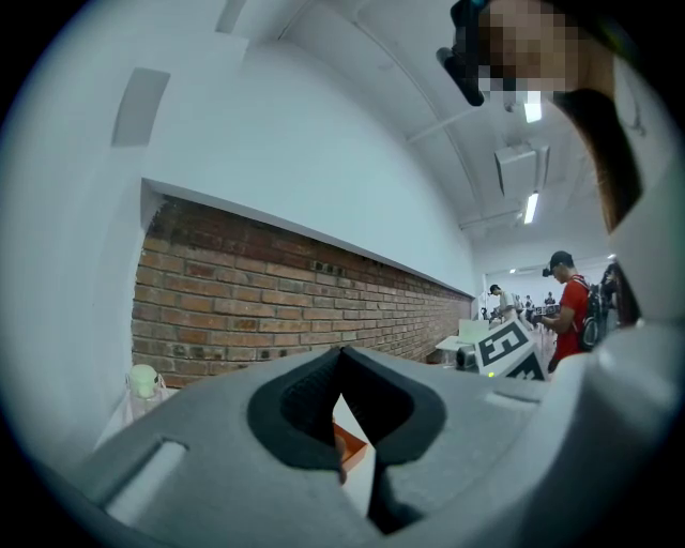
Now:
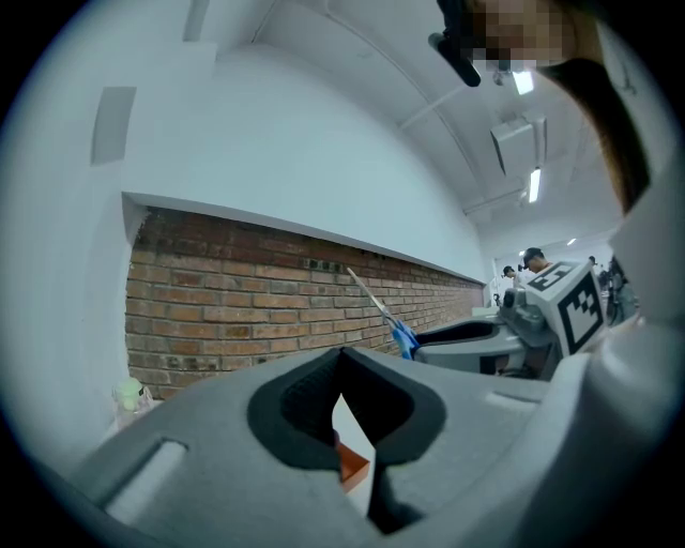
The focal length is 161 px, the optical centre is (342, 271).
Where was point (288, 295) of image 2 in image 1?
[294, 294]
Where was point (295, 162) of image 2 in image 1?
[313, 169]
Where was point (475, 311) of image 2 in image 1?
[462, 323]
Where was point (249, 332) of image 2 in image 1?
[256, 325]
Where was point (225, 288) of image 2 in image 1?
[236, 282]
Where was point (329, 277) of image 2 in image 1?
[331, 280]
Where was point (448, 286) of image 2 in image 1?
[439, 296]
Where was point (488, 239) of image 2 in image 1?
[481, 255]
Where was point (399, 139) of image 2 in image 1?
[407, 152]
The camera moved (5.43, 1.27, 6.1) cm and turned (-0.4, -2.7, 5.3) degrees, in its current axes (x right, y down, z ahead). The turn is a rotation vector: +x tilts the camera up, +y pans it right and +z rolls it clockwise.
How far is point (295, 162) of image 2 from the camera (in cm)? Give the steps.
Match in image 1: (313, 169)
Lens distortion: too large to triangulate
Depth: about 59.3 cm
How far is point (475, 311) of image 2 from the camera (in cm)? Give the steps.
Match in image 1: (462, 323)
Lens distortion: too large to triangulate
Depth: about 147.0 cm
